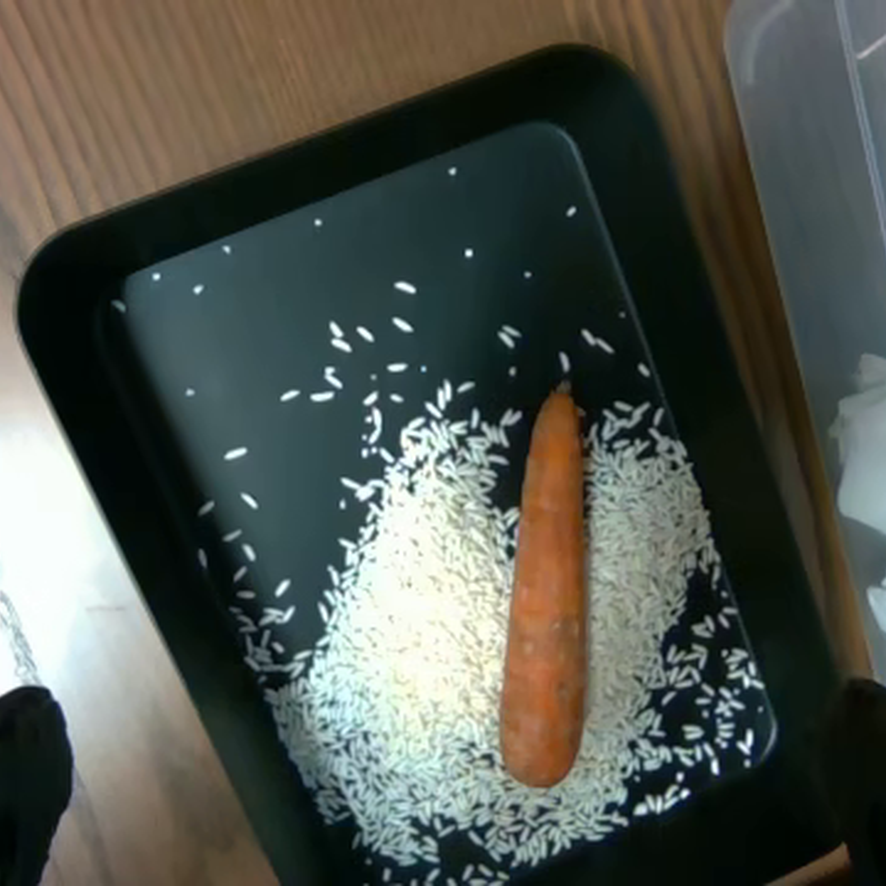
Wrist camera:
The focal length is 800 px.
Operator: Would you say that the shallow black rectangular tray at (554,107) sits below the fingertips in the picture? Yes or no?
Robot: no
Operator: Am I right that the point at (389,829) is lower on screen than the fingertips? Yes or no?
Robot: yes
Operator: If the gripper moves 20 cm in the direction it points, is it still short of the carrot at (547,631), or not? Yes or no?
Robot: no
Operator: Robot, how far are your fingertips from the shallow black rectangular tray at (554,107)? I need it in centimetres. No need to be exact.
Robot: ~22 cm
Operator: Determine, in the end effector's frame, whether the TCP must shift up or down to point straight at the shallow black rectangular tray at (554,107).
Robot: up
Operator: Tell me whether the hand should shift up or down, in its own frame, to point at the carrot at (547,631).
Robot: down
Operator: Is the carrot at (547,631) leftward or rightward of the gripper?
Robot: right
